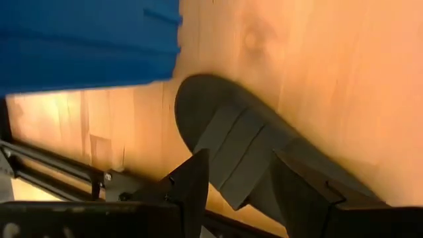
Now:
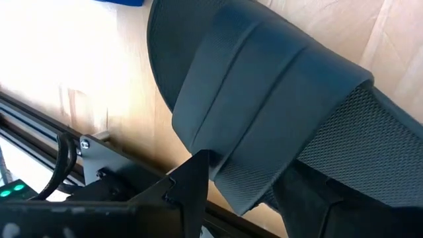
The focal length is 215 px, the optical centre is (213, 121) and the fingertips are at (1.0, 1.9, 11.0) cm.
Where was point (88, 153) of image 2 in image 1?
[111, 184]
